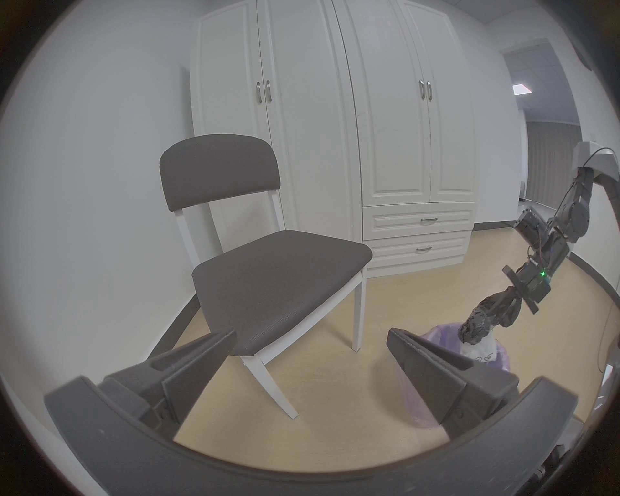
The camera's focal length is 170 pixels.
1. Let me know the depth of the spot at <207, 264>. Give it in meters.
Looking through the camera, the spot at <207, 264> is about 0.427 meters away.
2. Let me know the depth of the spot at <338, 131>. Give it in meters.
Looking through the camera, the spot at <338, 131> is about 0.658 meters away.
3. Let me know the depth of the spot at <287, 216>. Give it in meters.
Looking through the camera, the spot at <287, 216> is about 0.836 meters away.
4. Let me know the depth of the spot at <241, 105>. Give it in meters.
Looking through the camera, the spot at <241, 105> is about 0.598 meters away.
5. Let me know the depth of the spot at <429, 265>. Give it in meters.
Looking through the camera, the spot at <429, 265> is about 0.956 meters away.
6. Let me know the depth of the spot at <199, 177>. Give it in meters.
Looking through the camera, the spot at <199, 177> is about 0.396 meters away.
